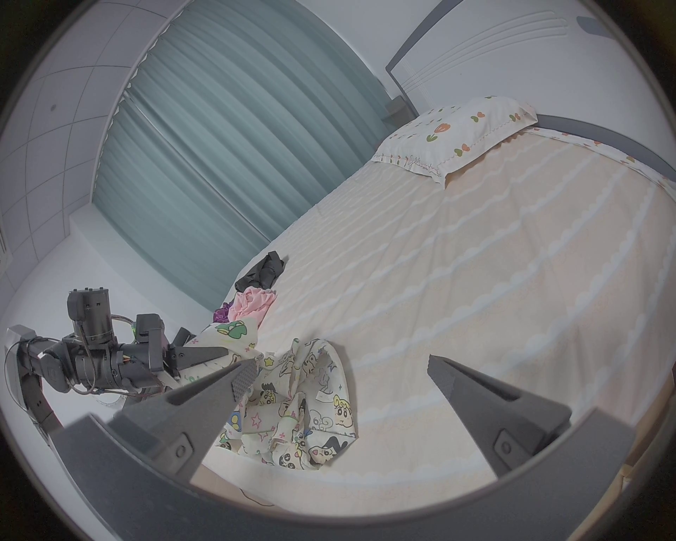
So how far is pixel <227, 373> from pixel <433, 123>? Measure in cm. Format: JSON
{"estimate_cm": 79.8}
Between pixel <208, 205> and pixel <210, 190>, how far is it? Measure in cm. Format: JSON
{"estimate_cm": 16.1}
Could you estimate how far pixel <383, 335> is from the camera? Measure in cm. Format: JSON
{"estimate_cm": 25.3}
